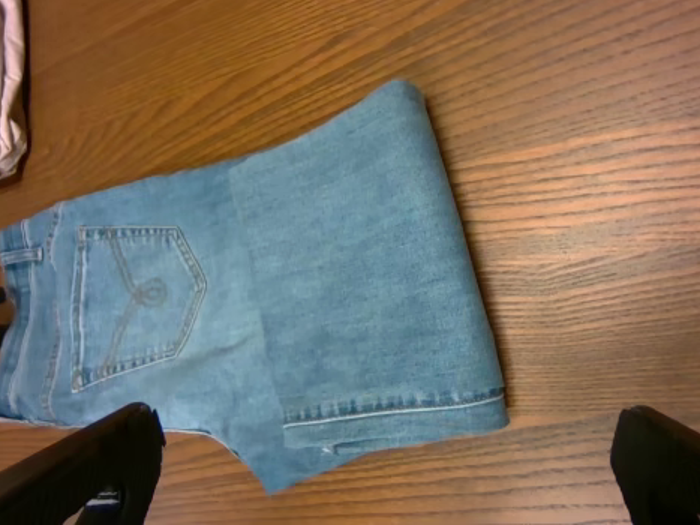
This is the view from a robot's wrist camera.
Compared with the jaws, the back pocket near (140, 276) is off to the left.
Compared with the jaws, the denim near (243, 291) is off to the left.
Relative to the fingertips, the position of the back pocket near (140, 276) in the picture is higher.
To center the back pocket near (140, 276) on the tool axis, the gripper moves 21.8 cm left and 12.4 cm down.
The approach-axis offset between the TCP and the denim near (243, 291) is 25.8 cm.
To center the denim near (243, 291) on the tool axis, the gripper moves 11.3 cm left and 11.3 cm down.
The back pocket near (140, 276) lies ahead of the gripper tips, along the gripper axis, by 30.4 cm.
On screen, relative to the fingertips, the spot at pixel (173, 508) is lower.
